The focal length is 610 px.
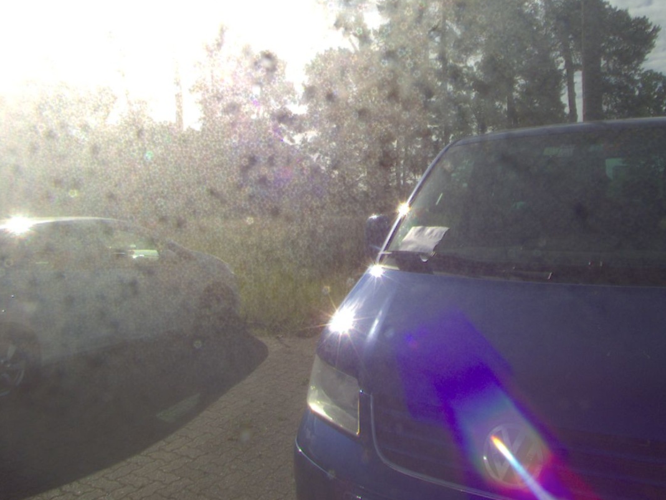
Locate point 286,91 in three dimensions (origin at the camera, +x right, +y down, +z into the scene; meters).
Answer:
(-4.54, -14.67, 58.20)

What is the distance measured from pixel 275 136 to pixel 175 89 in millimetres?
25691

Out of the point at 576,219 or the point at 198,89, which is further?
the point at 198,89

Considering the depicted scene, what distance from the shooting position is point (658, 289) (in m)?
2.09

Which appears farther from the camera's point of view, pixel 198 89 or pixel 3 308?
pixel 198 89

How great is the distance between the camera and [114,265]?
240 inches

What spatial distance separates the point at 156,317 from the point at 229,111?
188 ft

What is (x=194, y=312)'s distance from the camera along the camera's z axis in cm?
689

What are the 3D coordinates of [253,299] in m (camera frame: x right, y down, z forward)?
(-1.09, 0.64, 8.38)

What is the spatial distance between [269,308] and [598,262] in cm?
562

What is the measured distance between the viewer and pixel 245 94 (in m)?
61.5

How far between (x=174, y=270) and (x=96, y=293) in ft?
3.31

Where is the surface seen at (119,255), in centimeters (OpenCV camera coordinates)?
(-213, 5, 610)

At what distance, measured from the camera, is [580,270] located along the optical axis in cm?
222

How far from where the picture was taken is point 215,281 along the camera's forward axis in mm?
7156

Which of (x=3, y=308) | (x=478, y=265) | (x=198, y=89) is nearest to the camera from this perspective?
(x=478, y=265)

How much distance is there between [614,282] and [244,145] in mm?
63348

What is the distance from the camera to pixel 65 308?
5554mm

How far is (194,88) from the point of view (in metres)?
63.0

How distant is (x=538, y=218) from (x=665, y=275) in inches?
64.9

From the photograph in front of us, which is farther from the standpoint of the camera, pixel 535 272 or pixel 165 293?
pixel 165 293

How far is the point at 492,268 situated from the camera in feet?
7.95

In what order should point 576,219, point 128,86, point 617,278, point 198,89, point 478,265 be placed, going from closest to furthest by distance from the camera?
point 617,278 < point 478,265 < point 576,219 < point 128,86 < point 198,89
